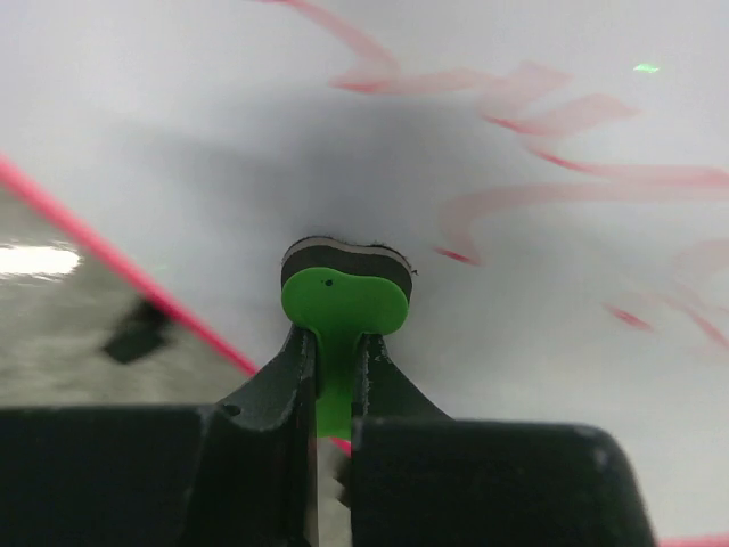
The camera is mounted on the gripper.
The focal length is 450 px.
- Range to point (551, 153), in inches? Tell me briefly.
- Point (551, 153) sits 4.4 inches from the camera.
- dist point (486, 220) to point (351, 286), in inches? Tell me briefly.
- The distance from point (486, 220) to point (351, 286) is 1.7 inches.
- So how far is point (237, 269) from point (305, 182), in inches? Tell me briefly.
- Point (237, 269) and point (305, 182) are 1.4 inches apart.
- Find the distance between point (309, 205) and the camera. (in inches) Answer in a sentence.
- From the viewpoint of this photo, point (309, 205) is 5.0 inches away.
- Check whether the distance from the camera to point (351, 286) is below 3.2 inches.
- no
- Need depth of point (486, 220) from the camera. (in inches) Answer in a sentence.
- The distance between the camera and point (486, 220) comes out to 4.9 inches.
